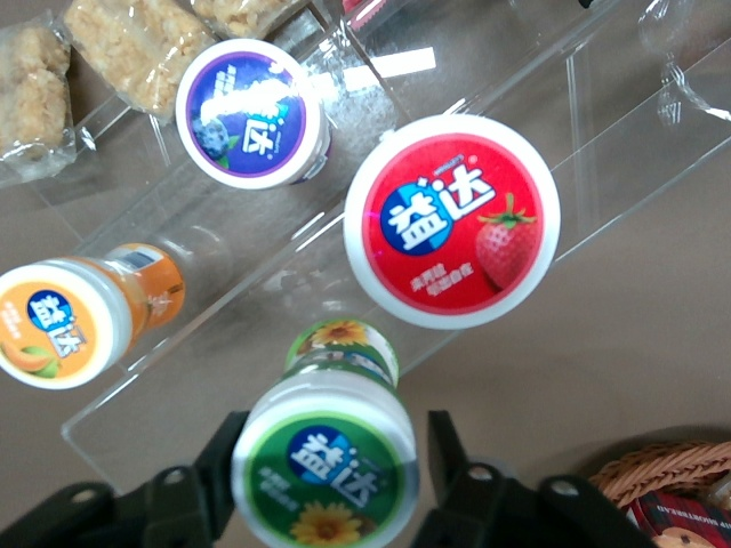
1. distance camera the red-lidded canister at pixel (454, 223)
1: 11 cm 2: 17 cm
1: 11 cm
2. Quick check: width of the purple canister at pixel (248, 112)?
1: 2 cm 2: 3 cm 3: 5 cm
3: 5 cm
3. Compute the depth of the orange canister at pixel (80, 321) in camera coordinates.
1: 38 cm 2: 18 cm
2: 18 cm
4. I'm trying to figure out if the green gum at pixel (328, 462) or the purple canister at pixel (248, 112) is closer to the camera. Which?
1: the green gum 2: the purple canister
1: the green gum
